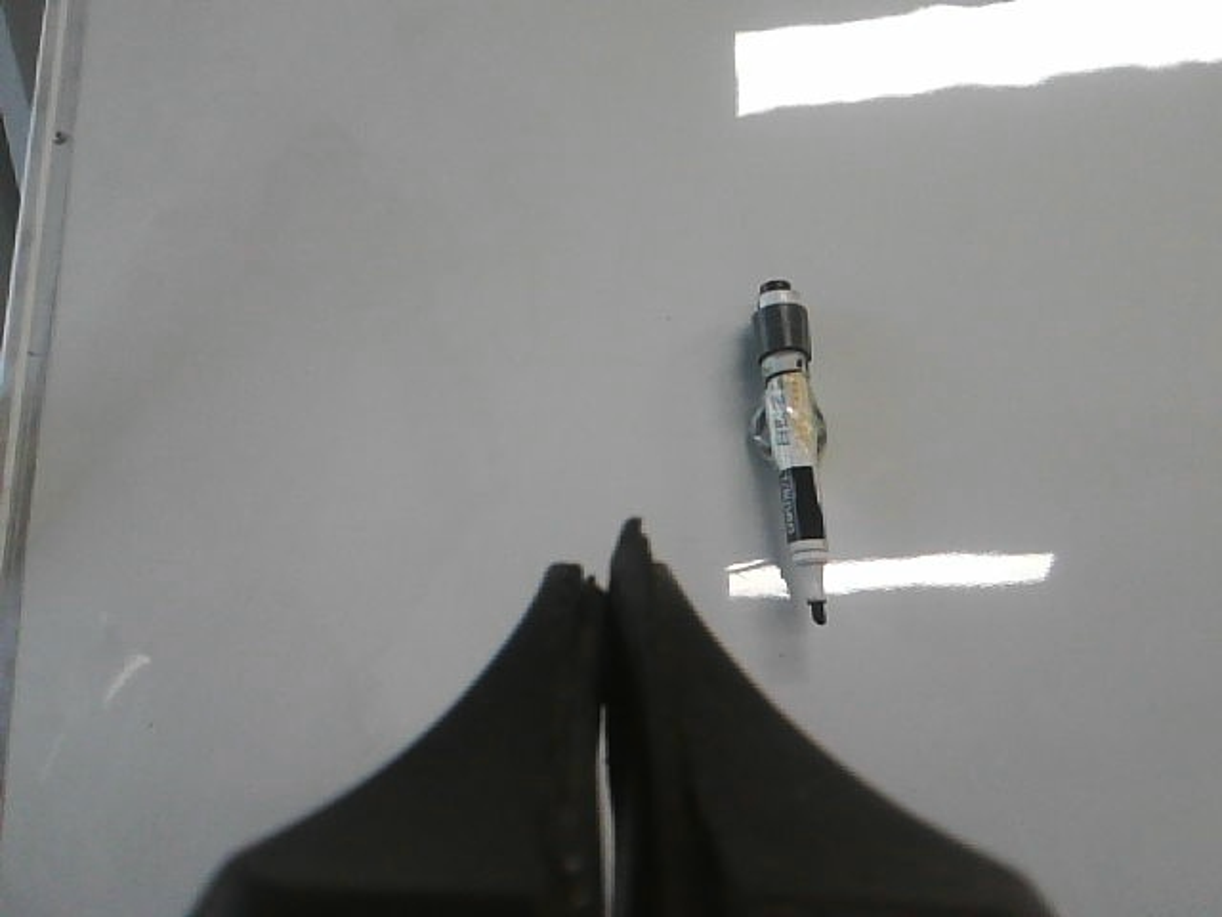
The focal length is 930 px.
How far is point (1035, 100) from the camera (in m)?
0.423
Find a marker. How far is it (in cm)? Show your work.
Location: (783, 329)
Opposite edges: (775, 279), (821, 624)
Span in pixels = √((821 - 775)² + (624 - 279)²) = 348 px
True span ≈ 14.0 cm
Distance = focal length × true span / span in pixels = 930 × 14.0 / 348 = 37.4 cm
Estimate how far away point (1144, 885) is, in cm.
34.3
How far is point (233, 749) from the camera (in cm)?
37.6
